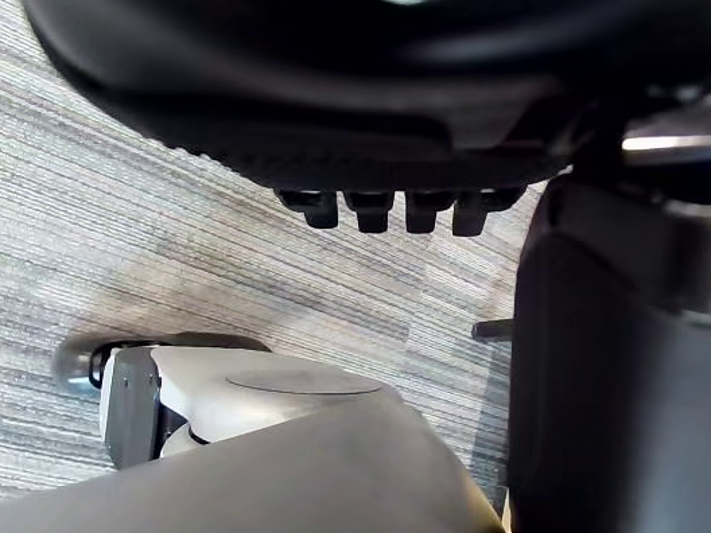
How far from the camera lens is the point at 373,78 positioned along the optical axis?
46mm

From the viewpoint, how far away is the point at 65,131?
40.2cm

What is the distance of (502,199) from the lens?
0.086 metres

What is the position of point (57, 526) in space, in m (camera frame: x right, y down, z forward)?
(-0.034, 0.030, 0.047)

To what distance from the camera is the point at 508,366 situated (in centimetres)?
54.0

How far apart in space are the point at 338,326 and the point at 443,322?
0.474 ft

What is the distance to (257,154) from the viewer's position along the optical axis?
0.063m

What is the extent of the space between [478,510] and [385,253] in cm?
43.2

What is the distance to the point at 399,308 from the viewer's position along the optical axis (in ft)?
1.622

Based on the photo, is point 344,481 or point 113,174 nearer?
point 344,481

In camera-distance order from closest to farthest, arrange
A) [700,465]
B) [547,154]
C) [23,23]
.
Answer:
[700,465], [547,154], [23,23]

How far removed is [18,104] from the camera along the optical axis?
39.3cm

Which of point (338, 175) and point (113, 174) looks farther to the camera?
point (113, 174)

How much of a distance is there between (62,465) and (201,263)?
0.708 feet

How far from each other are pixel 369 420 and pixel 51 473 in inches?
16.82

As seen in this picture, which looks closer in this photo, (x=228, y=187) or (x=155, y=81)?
(x=155, y=81)

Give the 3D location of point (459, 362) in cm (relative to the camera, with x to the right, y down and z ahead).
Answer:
(13.8, 12.8, 51.7)

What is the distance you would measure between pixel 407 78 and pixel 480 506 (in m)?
0.075

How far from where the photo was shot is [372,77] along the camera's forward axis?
0.046 meters

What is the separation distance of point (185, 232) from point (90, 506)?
398mm

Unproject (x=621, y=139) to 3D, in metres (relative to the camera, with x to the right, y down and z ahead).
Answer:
(0.032, -0.015, 0.045)

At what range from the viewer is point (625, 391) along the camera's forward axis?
37mm

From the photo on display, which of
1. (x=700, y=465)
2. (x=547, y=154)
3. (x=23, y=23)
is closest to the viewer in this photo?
(x=700, y=465)
